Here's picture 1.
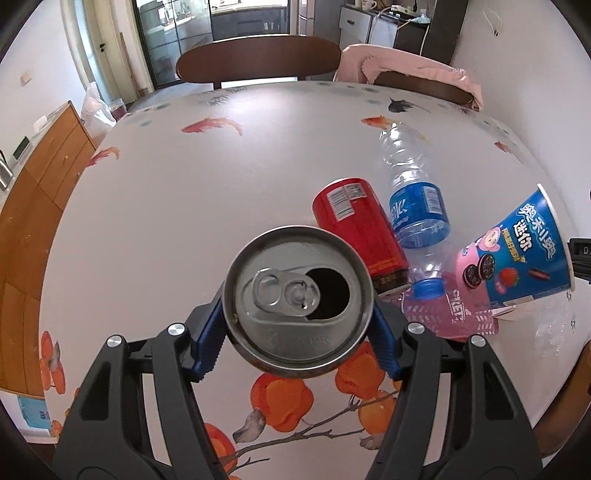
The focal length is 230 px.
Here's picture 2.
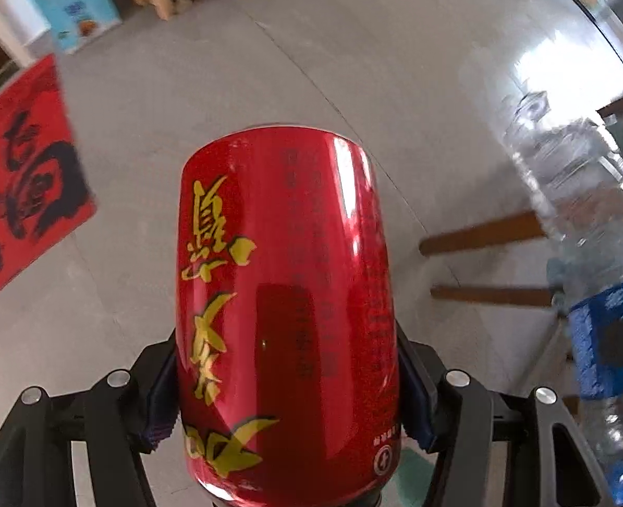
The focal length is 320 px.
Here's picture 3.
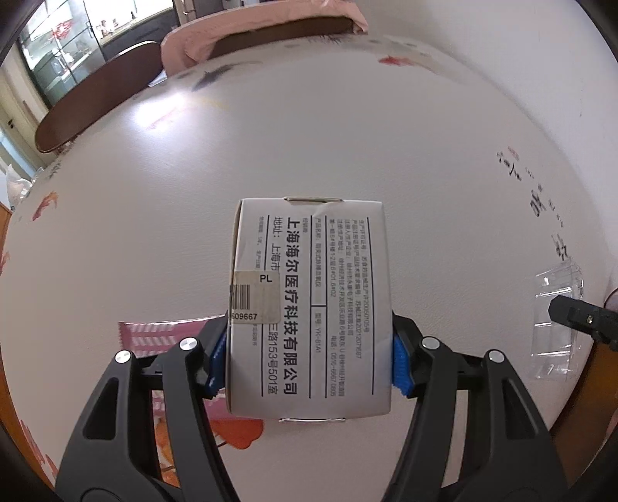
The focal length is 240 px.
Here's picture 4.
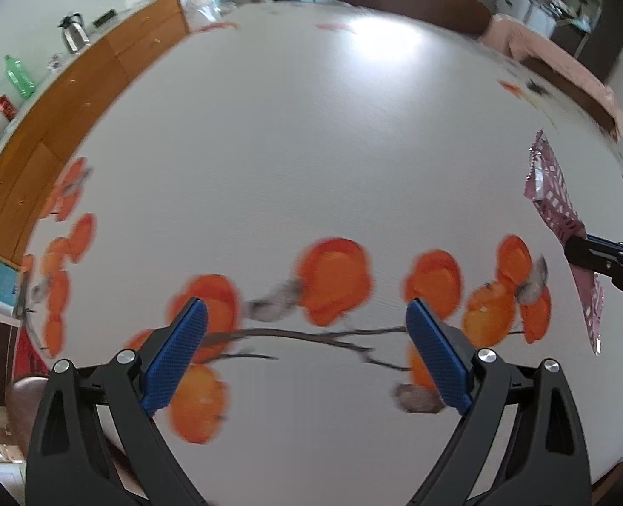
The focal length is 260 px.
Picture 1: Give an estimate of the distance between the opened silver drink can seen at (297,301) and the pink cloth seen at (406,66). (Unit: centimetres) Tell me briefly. Roughly 70.0 cm.
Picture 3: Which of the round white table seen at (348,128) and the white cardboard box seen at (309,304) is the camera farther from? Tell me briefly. It's the round white table.
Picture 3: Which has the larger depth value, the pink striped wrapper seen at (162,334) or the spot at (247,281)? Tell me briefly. The pink striped wrapper seen at (162,334) sits farther back.
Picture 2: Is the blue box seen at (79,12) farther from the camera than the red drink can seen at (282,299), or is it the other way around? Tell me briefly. My answer is the blue box.
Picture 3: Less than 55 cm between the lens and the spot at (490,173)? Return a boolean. true
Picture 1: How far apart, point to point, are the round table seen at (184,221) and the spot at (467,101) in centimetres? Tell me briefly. approx 84.2 cm
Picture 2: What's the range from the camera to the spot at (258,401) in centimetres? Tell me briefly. About 6.9 cm.
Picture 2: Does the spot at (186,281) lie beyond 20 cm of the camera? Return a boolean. false
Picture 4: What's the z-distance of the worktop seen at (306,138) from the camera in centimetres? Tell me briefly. The worktop seen at (306,138) sits about 21.6 cm away.
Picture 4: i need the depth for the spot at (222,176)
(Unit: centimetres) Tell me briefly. I'd estimate 20.5 cm.
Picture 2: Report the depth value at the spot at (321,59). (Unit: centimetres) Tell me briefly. 83.6 cm.
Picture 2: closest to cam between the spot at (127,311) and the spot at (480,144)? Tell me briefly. The spot at (127,311) is nearer the lens.
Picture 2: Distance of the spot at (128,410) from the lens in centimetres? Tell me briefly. The camera is 6.9 cm from the spot at (128,410).
